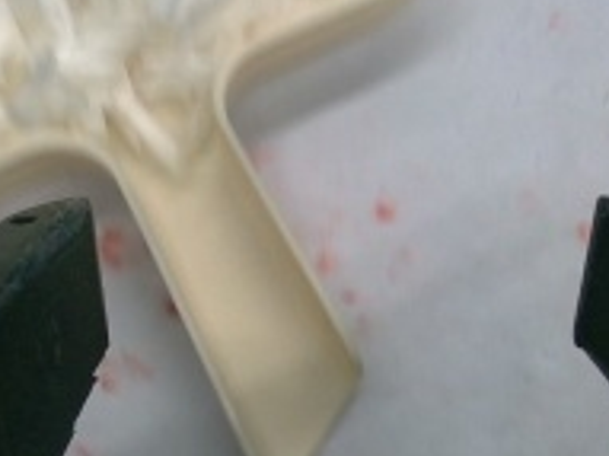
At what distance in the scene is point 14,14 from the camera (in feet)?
0.553

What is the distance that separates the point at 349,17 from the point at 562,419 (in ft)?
0.327

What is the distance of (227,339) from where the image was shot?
147 millimetres

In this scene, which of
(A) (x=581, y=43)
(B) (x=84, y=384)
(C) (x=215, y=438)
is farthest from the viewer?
(A) (x=581, y=43)

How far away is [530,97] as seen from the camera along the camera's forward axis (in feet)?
0.550

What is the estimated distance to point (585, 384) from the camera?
148 millimetres

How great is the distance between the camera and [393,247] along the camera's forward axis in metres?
0.155

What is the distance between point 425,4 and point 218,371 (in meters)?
0.102

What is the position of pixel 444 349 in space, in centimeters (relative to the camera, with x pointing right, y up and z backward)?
(3.0, -2.6, -14.9)

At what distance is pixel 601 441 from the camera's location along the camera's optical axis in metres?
0.144

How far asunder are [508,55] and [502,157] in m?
0.027

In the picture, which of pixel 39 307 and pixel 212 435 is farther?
pixel 212 435

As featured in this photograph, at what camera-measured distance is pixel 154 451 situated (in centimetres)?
14.0

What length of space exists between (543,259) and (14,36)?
0.133 m

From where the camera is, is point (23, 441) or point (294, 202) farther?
point (294, 202)

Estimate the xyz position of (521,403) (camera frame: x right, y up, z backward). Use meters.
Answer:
(0.047, -0.038, -0.146)

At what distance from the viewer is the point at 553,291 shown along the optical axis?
154 mm

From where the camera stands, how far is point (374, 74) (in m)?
0.168

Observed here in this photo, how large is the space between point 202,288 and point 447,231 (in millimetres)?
56

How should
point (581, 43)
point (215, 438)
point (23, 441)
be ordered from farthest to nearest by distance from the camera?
point (581, 43)
point (215, 438)
point (23, 441)

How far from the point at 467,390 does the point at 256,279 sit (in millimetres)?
51

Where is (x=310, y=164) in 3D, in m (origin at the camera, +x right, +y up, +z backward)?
(0.001, 0.014, -0.160)

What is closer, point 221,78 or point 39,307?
point 39,307
